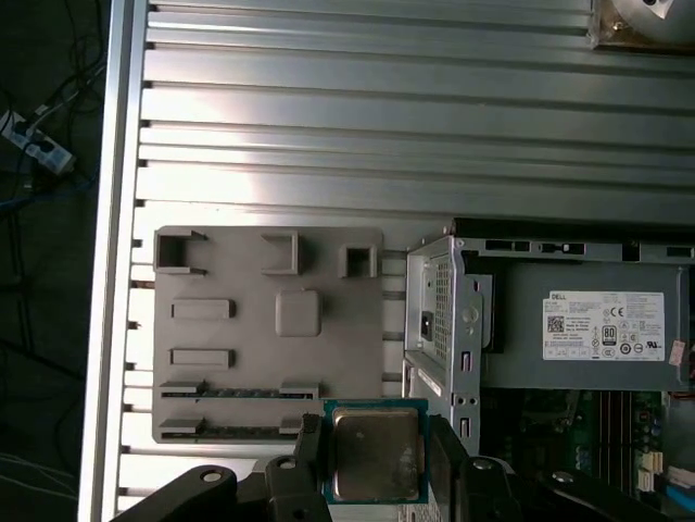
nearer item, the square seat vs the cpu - the cpu
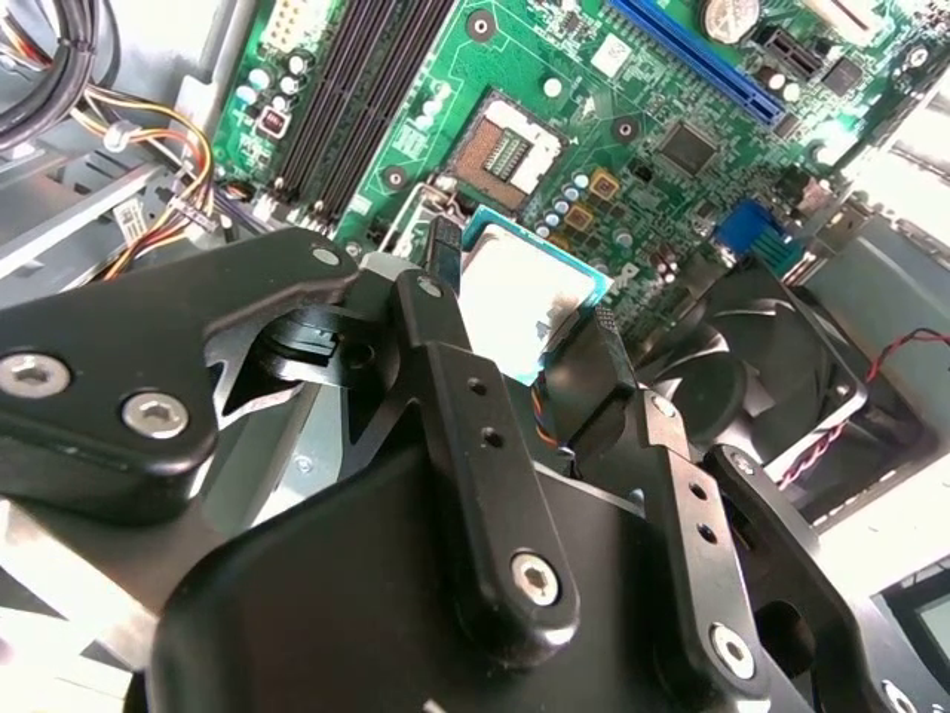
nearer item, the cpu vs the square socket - the cpu
